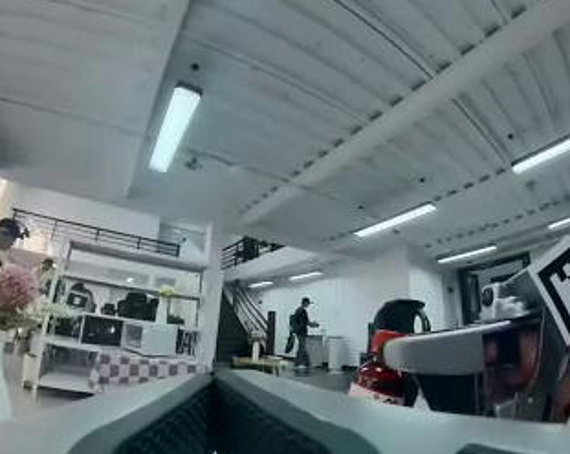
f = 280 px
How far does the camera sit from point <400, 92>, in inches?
Around 89.4 inches.
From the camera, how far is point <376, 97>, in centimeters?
Around 234.7 centimeters.
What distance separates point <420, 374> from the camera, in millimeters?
Around 204 millimeters.
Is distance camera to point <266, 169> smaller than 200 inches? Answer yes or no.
Yes.
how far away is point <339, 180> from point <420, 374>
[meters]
Around 3.550 meters.
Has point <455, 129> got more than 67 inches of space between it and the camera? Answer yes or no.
Yes.
